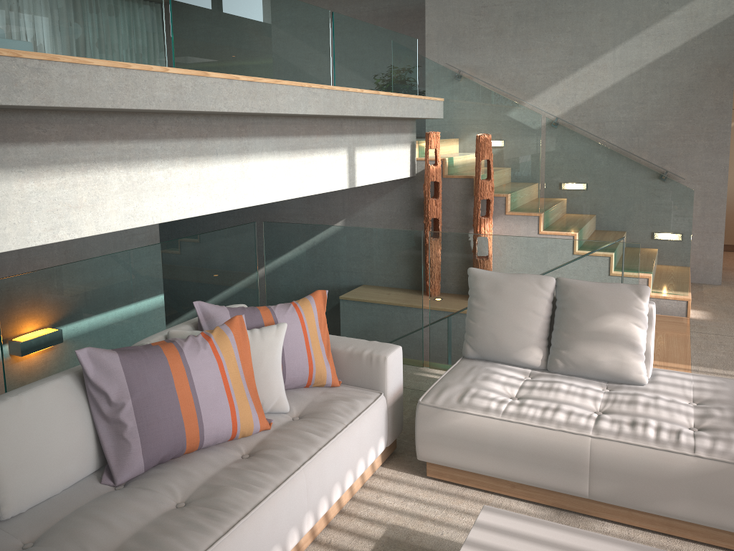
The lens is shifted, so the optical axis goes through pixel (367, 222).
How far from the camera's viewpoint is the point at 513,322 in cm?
339

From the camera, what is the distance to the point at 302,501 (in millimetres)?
2411

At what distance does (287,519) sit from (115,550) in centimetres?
61

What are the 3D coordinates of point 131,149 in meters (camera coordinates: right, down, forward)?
(-1.17, -0.36, 3.14)

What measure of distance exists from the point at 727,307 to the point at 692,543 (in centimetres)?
389

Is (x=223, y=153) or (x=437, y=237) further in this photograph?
(x=437, y=237)

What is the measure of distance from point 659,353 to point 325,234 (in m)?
2.62

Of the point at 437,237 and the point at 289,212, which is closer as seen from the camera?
the point at 437,237

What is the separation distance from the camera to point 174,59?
3254 mm

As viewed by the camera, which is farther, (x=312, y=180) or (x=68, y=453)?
(x=312, y=180)

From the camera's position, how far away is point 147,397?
7.85ft

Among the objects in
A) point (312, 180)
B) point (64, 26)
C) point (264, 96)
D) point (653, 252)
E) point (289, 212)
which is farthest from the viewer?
point (289, 212)

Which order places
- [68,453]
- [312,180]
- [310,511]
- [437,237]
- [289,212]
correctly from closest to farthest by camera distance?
[68,453], [310,511], [437,237], [312,180], [289,212]

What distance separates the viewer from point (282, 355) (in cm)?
304

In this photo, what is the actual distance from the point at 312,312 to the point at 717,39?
5.47 metres

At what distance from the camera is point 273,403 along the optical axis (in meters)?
2.86

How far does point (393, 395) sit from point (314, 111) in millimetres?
1899

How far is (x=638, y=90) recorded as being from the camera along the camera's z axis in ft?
22.2

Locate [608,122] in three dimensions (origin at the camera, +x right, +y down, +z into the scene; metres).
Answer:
(2.64, -1.09, 6.93)

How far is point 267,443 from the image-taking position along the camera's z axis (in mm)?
2600

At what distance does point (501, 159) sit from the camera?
6.18 metres

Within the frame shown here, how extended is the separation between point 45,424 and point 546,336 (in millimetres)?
2387

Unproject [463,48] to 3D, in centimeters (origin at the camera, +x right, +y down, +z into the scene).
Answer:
(115, -207, 754)
